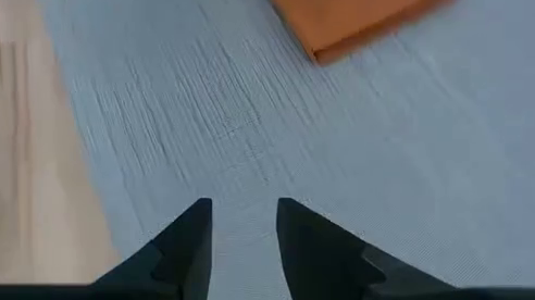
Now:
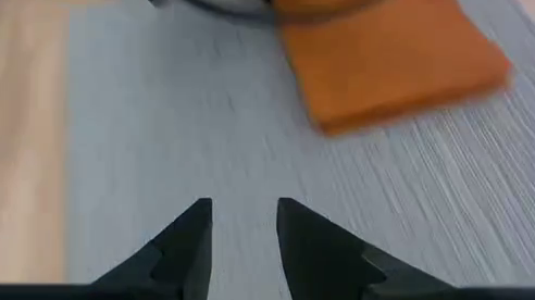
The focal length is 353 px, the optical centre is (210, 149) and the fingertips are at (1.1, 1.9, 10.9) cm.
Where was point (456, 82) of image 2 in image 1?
out of view
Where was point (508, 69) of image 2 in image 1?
out of view
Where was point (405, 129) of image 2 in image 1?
[389, 46]
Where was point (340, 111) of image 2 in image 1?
[329, 39]
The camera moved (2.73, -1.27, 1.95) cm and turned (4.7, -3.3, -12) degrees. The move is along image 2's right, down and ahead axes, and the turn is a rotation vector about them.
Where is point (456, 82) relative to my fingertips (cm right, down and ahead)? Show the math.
Same point in image 1: out of view, so can't triangulate
Estimated depth ~ 21.9 cm
Right of the camera ~ 15.5 cm
Down from the camera ~ -4.2 cm
Offset = (right, down, depth) - fingertips = (15.5, -4.2, 21.9) - (1.1, 1.9, 10.9) = (14.4, -6.1, 11.0) cm
If I closed now, would that point be between the fingertips? no
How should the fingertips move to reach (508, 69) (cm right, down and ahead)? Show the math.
Same point in image 1: out of view, so can't triangulate
Estimated depth ~ 21.4 cm
Right of the camera ~ 18.3 cm
Down from the camera ~ -5.0 cm
Offset = (right, down, depth) - fingertips = (18.3, -5.0, 21.4) - (1.1, 1.9, 10.9) = (17.2, -6.9, 10.5) cm
If I closed now, would that point be between the fingertips? no
